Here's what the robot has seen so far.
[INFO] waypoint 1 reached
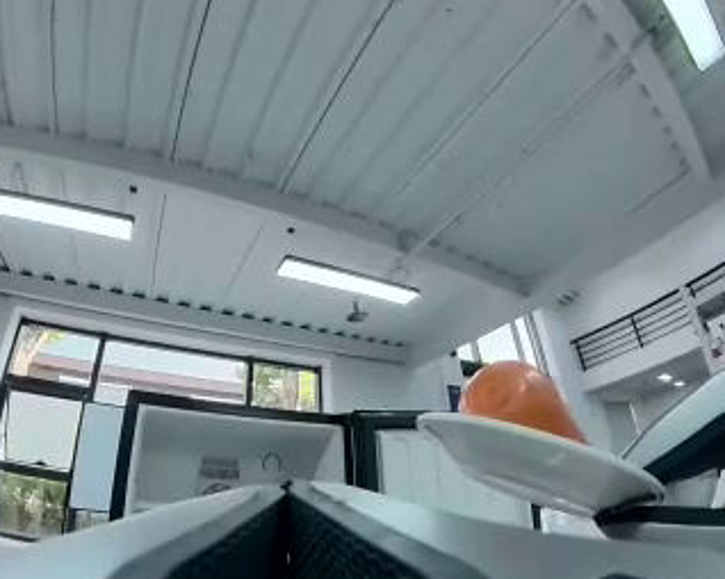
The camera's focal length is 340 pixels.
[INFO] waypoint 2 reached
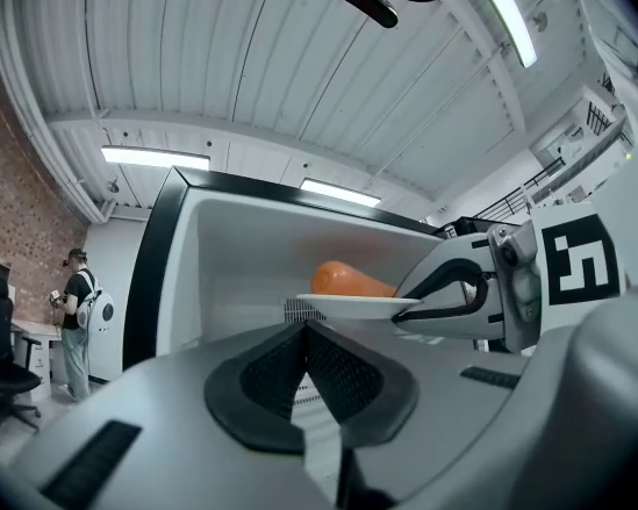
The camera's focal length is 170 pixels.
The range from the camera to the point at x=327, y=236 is 0.2 m.
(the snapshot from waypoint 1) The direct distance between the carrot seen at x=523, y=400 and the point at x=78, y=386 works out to 4.0 m.
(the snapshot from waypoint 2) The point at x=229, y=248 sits 0.2 m from the camera.
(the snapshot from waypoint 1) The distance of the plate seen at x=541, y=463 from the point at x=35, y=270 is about 4.0 m.
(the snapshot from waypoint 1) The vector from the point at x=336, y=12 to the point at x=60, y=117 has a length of 1.6 m.
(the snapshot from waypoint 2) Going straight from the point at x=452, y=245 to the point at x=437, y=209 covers 3.8 m.
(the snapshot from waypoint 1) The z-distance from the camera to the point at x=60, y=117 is 1.4 m.
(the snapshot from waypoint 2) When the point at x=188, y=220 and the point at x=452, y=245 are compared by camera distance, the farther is the point at x=452, y=245.
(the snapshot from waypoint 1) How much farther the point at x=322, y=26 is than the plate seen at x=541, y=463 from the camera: 1.3 m.
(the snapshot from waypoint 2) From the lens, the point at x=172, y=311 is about 0.1 m away.
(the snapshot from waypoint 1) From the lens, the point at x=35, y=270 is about 2.4 m away.
